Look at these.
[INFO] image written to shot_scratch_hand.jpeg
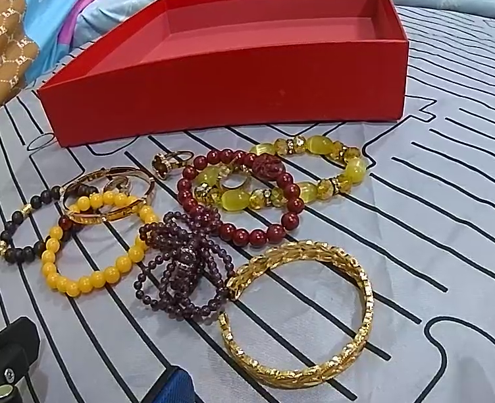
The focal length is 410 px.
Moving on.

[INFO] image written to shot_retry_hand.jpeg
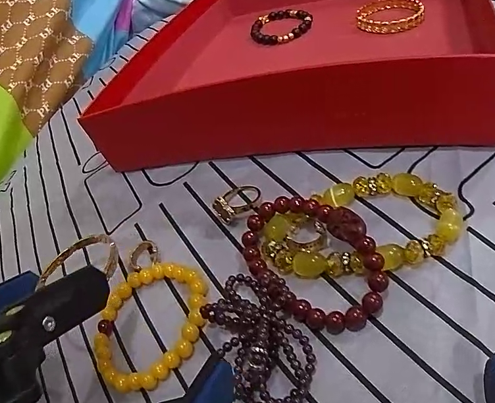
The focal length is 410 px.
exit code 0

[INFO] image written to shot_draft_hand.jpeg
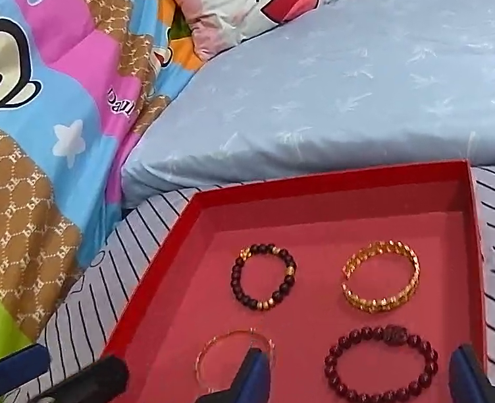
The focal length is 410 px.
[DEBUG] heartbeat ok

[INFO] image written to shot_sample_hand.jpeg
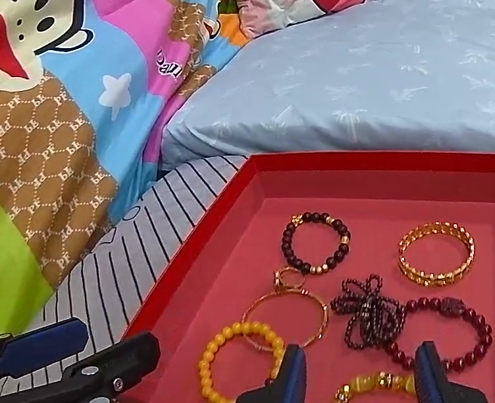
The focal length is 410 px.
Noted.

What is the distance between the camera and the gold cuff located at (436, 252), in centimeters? Around 26.9 centimetres.
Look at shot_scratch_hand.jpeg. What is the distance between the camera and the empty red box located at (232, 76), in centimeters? Around 22.5 centimetres.
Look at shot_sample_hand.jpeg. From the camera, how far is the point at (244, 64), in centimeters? 69.7 centimetres.
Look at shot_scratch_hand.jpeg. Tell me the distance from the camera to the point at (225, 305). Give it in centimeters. It's roughly 15.5 centimetres from the lens.
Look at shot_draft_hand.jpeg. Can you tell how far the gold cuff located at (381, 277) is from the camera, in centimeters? The depth is 27.0 centimetres.
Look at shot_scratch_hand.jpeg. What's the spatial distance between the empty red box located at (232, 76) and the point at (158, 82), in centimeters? Somewhere around 4.5 centimetres.
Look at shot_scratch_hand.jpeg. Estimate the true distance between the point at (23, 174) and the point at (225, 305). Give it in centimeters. That's roughly 20.9 centimetres.
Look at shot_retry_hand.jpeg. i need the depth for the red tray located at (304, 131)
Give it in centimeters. Maybe 19.9 centimetres.
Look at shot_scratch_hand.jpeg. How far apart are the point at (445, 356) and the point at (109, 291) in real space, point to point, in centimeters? That's roughly 14.0 centimetres.
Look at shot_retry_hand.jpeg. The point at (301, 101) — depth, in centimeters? 18.5 centimetres from the camera.
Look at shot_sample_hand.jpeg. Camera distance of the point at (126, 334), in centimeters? Close to 24.2 centimetres.
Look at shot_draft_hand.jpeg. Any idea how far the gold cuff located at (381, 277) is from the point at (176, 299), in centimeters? Just about 16.9 centimetres.
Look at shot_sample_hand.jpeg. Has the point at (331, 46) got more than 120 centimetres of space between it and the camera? No
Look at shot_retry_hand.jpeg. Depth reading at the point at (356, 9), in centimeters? Roughly 32.6 centimetres from the viewpoint.
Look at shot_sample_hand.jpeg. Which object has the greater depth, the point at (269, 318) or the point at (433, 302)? The point at (269, 318) lies farther out.
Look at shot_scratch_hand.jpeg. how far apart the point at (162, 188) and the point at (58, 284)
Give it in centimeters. About 7.6 centimetres, straight-line.
